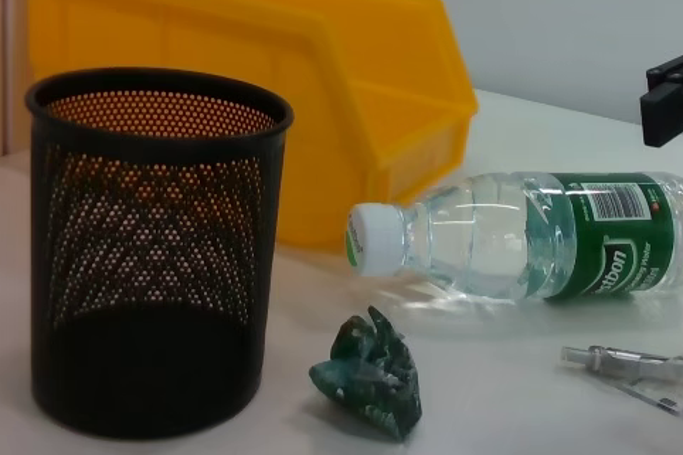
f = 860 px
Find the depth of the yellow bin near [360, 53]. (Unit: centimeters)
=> I'd say 52.7 centimeters.
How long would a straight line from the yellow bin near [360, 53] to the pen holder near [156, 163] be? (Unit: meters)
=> Just about 0.285 meters.
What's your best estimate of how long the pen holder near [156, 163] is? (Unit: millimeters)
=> Around 128 millimeters long.
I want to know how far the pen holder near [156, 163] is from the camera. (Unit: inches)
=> Its depth is about 9.9 inches.
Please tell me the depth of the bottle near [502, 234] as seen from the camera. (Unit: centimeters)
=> It's roughly 38.2 centimeters from the lens.
